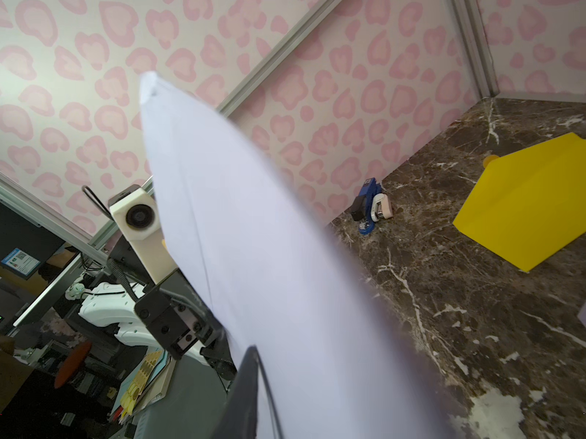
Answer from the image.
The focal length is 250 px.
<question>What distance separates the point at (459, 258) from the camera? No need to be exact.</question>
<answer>approx. 429 millimeters</answer>
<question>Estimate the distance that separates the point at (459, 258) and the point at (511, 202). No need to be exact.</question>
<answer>approx. 121 millimeters</answer>
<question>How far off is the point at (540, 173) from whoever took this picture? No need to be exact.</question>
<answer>approx. 438 millimeters</answer>
